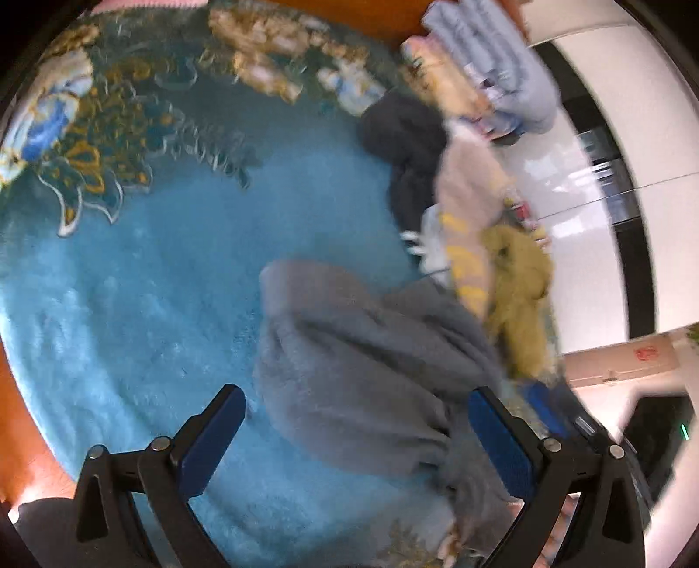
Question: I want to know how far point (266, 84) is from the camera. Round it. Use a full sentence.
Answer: The camera sees point (266, 84) at a depth of 10 inches.

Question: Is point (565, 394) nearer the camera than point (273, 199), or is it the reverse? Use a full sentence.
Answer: For point (565, 394) versus point (273, 199), closer to the camera is point (565, 394).

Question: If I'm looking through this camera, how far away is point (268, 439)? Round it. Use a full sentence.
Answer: The camera sees point (268, 439) at a depth of 7 inches.

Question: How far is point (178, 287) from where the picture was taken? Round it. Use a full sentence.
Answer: By my estimate, point (178, 287) is 6 inches from the camera.

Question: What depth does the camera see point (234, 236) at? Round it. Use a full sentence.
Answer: The depth of point (234, 236) is 8 inches.

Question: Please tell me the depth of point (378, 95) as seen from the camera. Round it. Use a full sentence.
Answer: Point (378, 95) lies at roughly 16 inches from the camera.

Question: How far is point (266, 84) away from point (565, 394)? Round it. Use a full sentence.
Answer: In the real scene, point (266, 84) and point (565, 394) are separated by 18 inches, point to point.

